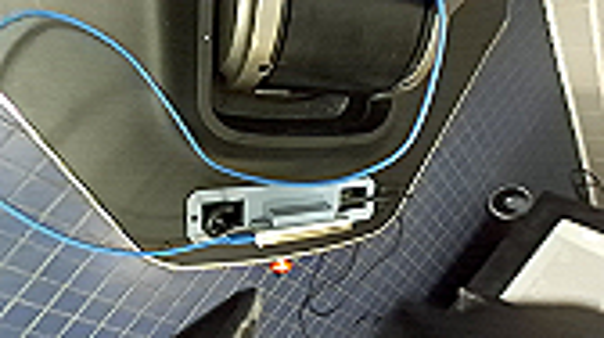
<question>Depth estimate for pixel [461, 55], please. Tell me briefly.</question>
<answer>Roughly 41.9 centimetres from the viewpoint.</answer>
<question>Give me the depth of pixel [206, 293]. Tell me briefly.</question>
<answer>I'd say 72.7 centimetres.</answer>
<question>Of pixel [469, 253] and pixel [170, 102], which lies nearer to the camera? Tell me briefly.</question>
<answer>Pixel [170, 102], by the look of it.</answer>
